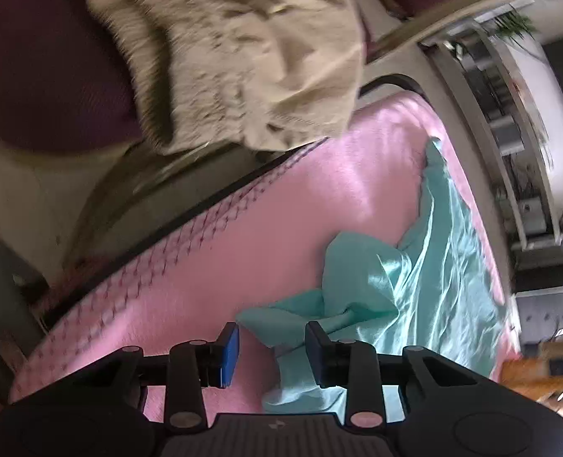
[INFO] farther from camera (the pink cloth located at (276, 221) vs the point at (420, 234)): point at (420, 234)
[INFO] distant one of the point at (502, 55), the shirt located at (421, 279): point at (502, 55)
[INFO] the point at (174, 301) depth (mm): 156
